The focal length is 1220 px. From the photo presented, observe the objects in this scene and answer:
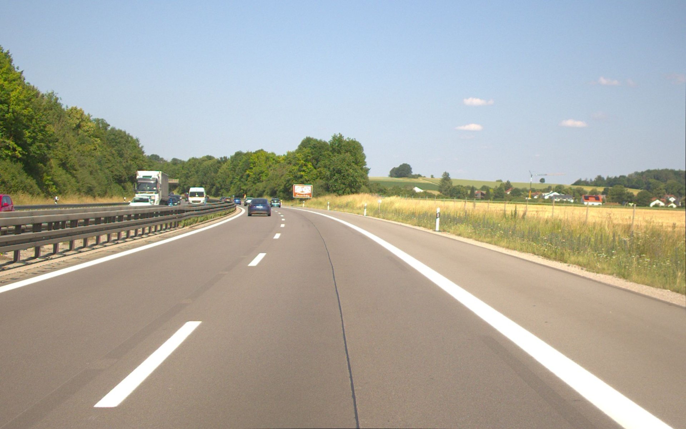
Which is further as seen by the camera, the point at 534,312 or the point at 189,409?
the point at 534,312

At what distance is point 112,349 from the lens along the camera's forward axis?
12.1m

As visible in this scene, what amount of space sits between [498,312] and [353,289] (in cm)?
401

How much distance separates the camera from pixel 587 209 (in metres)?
41.7

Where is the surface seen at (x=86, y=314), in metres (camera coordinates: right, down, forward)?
(-3.19, 1.30, 15.32)

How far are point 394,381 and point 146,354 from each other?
9.02ft

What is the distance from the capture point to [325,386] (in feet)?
31.7

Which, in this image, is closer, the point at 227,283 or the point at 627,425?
the point at 627,425

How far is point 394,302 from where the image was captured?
17.1 meters

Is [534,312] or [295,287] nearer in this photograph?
[534,312]

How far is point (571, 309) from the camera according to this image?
1618 cm

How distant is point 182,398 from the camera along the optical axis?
358 inches

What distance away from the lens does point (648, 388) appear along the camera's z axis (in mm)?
9683

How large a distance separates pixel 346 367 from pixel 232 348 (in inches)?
68.1

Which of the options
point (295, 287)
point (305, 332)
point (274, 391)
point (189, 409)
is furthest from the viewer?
point (295, 287)

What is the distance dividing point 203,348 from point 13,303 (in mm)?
5616

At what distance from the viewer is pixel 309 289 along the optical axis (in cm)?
1916

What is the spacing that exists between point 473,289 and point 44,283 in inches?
282

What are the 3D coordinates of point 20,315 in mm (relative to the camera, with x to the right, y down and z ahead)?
(-3970, 1296, 15190)

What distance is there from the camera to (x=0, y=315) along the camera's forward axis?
49.0 ft

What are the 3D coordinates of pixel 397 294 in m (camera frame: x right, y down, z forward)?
(0.86, 1.26, 18.40)

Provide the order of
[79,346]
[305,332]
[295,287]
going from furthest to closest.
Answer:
1. [295,287]
2. [305,332]
3. [79,346]

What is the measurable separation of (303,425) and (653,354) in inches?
192
